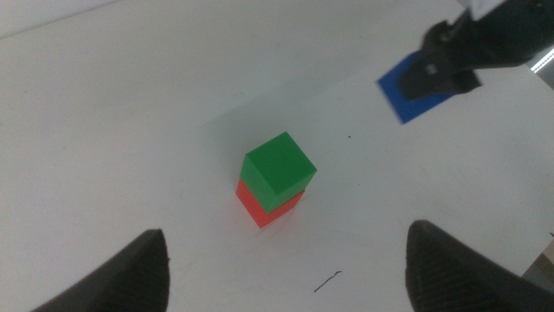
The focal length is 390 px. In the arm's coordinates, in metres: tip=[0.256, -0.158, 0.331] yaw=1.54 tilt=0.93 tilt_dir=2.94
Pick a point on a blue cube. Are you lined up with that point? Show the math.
Blue cube: pixel (397, 89)
Spot straight below the gripper: below the picture
Error right in the picture ≈ 0.119 m
Error up in the picture ≈ 0.172 m
Picture right, in the arm's axes = (cos(yaw), sin(yaw)) = (cos(1.54), sin(1.54)) = (0.031, 1.000)
Picture up, in the arm's axes = (-sin(yaw), cos(yaw)) = (-1.000, 0.031)
Move = error right × picture right + error up × picture up = 0.119 × (0.031, 1.000) + 0.172 × (-1.000, 0.031) = (-0.168, 0.124) m
New position = tip + move = (0.256, -0.158) + (-0.168, 0.124) = (0.088, -0.034) m
Length of the move = √((-0.168)² + 0.124²) = 0.209 m
Lined up (within 0.02 m)? 0.209 ≥ 0.02, so no
